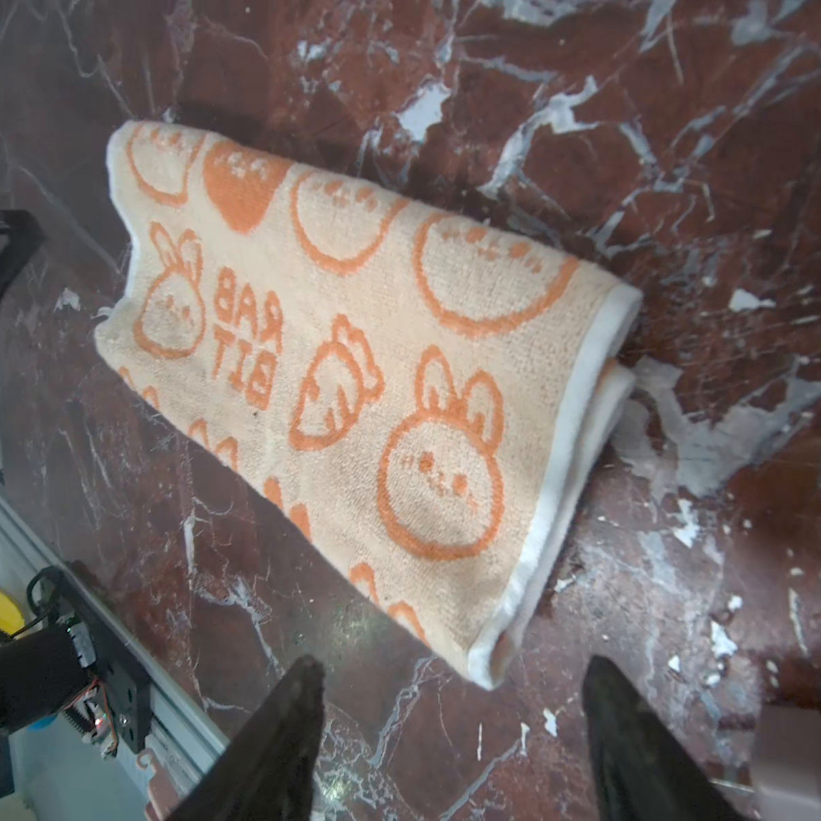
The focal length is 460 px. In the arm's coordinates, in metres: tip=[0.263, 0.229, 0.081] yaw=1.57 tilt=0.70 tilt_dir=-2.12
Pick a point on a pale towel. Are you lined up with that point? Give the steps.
Pale towel: at (379, 349)
Going straight down, the gripper lands at: (556, 565)
Gap right in the image: about -0.065 m
Gap up in the image: about 0.063 m
Image right, in the arm's axes = (cos(yaw), sin(yaw)) = (cos(1.57), sin(1.57)) = (0.001, 1.000)
Image up, in the arm's axes = (-sin(yaw), cos(yaw)) = (-1.000, 0.001)
Move = gap right * image right + gap up * image up = -0.065 * (0.001, 1.000) + 0.063 * (-1.000, 0.001) = (-0.063, -0.065) m
Target = tip + move = (0.263, 0.229) + (-0.063, -0.065) = (0.200, 0.164) m
Length of the move = sqrt((-0.063)^2 + (-0.065)^2) = 0.091 m
Lined up (within 0.02 m)? 0.091 >= 0.02, so no
